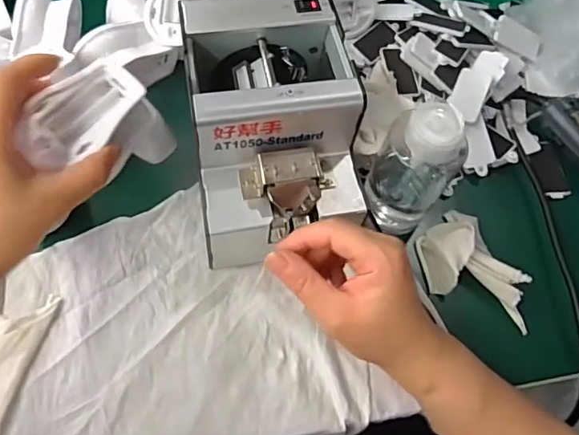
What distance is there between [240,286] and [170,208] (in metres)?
0.10

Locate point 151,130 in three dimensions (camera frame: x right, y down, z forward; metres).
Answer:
(-0.108, -0.069, 0.389)

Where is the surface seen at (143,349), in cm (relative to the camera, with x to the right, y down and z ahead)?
(-11.5, 9.9, 41.6)

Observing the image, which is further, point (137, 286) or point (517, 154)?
point (517, 154)

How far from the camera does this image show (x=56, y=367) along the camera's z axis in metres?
0.41

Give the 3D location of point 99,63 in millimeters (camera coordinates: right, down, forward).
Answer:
(-135, -109, 344)

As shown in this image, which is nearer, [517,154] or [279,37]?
[279,37]

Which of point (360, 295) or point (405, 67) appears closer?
point (360, 295)

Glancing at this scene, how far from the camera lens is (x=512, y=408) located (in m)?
0.37

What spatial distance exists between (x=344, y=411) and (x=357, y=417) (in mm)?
11

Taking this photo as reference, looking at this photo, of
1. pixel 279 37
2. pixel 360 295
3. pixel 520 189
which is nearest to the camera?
pixel 360 295

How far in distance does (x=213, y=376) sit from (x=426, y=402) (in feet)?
0.51

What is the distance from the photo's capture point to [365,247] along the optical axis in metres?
0.34

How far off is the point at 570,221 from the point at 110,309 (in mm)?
425

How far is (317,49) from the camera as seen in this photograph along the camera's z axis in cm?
41.7

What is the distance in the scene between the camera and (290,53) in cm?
42.3

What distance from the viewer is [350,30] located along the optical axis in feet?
1.73

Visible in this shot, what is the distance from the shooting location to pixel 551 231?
474 millimetres

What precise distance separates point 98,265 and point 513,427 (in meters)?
0.33

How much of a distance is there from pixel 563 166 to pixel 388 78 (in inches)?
7.55

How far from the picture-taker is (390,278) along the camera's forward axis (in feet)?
1.10

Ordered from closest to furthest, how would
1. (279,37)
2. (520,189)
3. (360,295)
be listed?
(360,295)
(279,37)
(520,189)

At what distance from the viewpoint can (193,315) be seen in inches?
16.94
